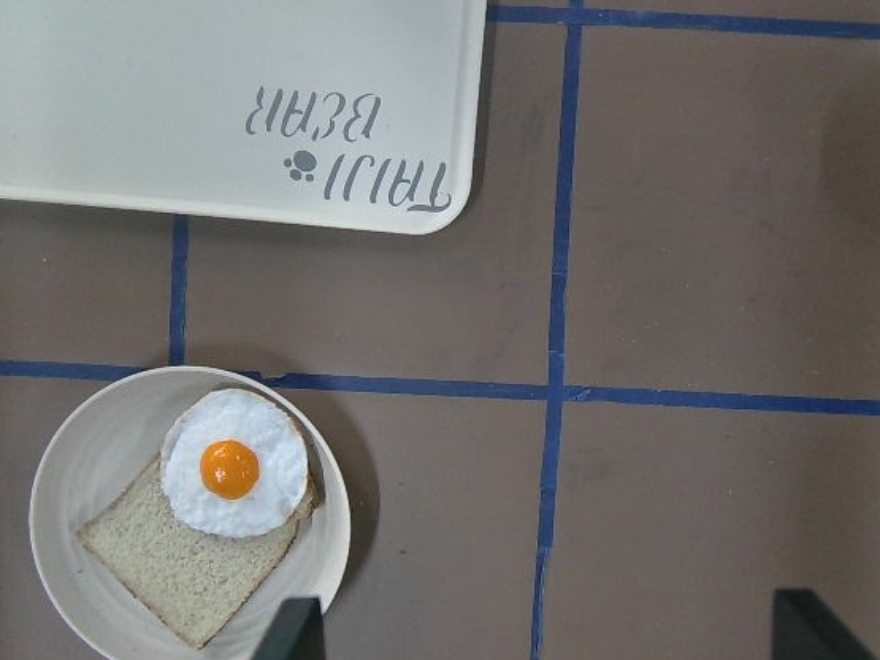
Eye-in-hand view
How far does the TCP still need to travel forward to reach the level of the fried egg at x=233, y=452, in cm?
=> 28.4
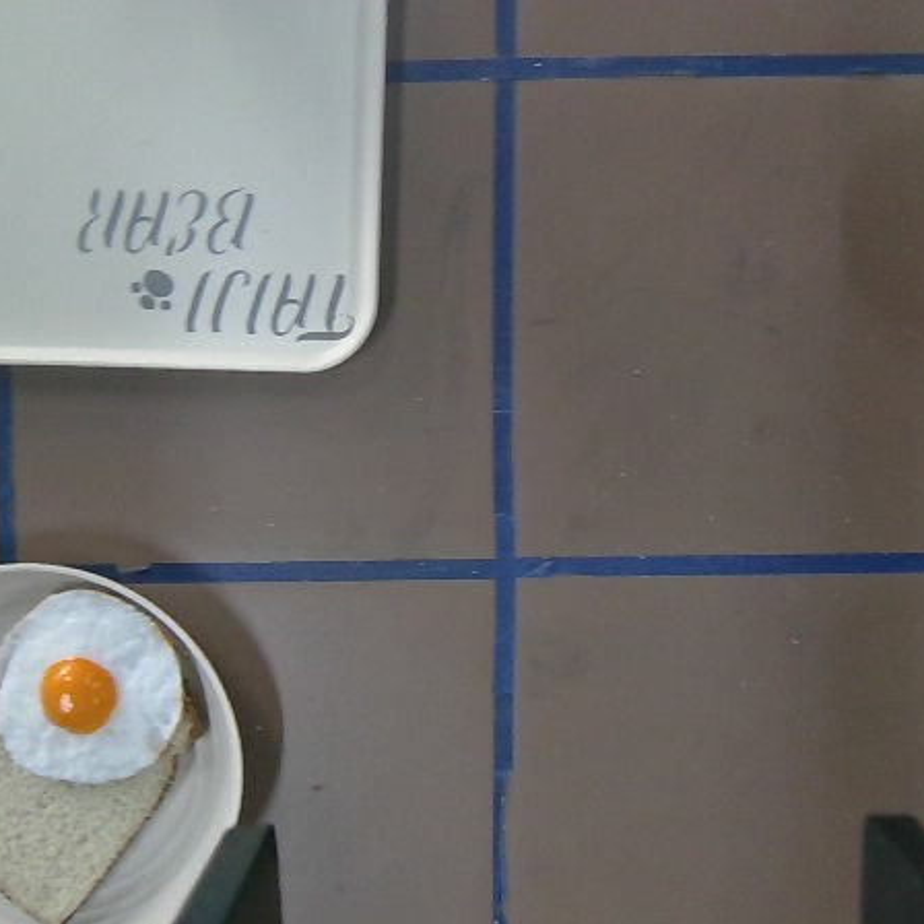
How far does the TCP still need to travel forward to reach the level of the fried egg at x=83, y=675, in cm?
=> 27.9
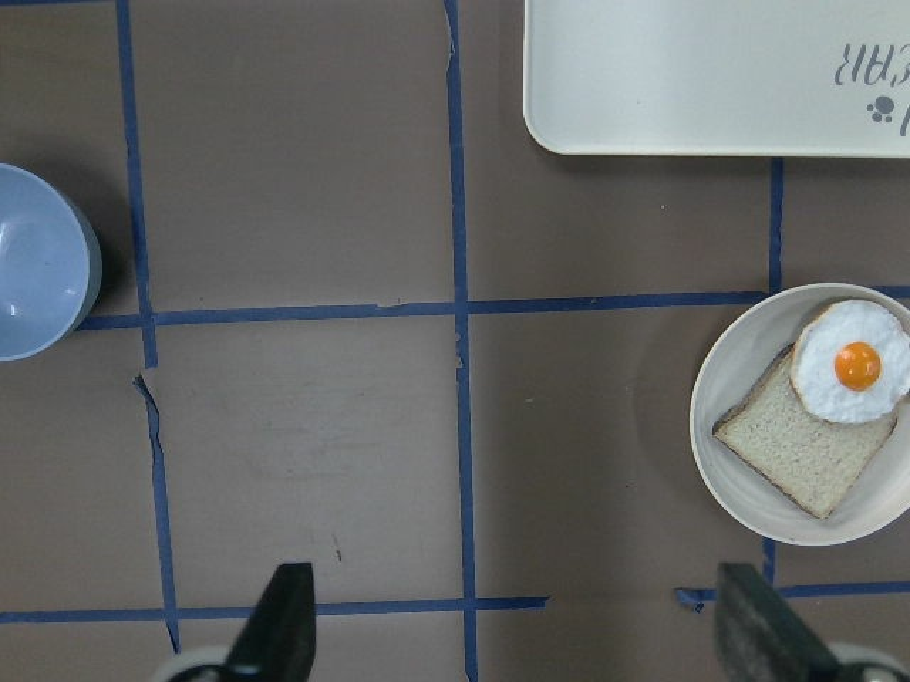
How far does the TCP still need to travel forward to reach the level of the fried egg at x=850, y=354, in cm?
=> 32.1
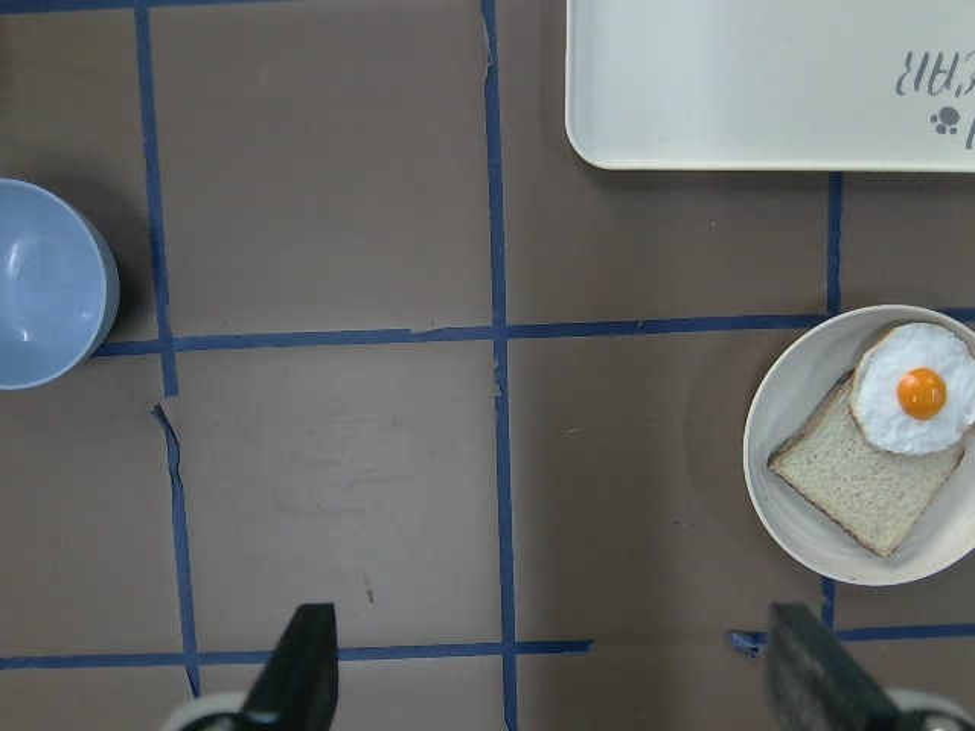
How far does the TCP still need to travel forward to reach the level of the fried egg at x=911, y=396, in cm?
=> 32.3
